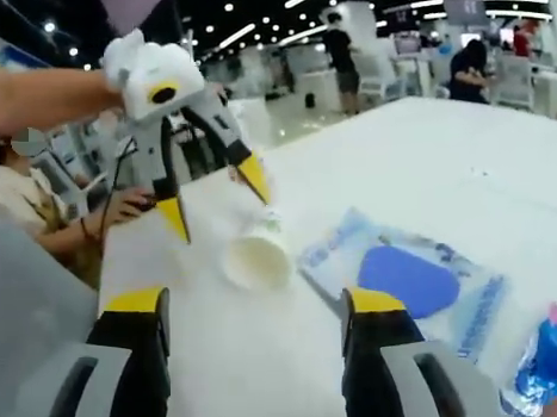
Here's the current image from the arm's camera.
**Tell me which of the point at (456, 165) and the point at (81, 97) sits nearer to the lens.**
The point at (81, 97) is nearer the lens.

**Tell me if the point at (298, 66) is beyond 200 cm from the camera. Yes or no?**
yes

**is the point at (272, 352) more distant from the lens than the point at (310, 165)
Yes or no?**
no

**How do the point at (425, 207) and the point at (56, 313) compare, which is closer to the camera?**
I'd say the point at (56, 313).

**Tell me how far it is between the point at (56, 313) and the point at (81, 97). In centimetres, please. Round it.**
That's roughly 28 cm.

